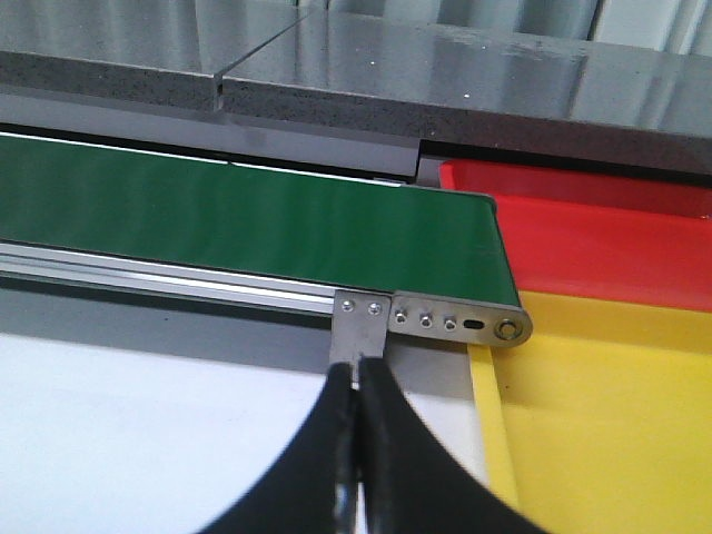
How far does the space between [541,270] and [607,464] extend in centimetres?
20.6

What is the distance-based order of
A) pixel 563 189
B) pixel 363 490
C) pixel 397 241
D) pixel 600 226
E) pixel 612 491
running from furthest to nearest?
pixel 563 189 → pixel 600 226 → pixel 397 241 → pixel 612 491 → pixel 363 490

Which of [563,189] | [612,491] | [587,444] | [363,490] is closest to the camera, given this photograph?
[363,490]

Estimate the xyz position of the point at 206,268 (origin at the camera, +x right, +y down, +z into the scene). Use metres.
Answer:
(-0.085, 0.008, 0.321)

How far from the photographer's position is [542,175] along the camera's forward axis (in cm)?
60.2

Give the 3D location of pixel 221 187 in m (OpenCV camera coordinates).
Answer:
(-0.098, -0.050, 0.411)

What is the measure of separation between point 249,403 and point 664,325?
29.6 centimetres

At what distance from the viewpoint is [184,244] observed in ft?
1.115

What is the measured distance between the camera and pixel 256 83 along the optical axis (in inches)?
22.88

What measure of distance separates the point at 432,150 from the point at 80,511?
48.0 cm

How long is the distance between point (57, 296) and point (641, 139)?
555 mm

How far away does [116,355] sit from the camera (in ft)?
1.151

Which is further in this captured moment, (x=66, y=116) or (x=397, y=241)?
(x=66, y=116)

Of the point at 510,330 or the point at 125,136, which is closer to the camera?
the point at 510,330

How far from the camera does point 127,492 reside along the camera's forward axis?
0.894 feet

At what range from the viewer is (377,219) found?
392 mm

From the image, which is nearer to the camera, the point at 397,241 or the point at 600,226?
the point at 397,241

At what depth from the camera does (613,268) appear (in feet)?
1.635

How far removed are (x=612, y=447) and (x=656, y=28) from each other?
1004 mm

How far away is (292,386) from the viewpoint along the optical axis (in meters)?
0.342

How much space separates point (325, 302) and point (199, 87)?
0.366 meters

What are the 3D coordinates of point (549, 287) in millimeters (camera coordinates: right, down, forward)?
(144, 24, 402)

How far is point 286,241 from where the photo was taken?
0.354 meters
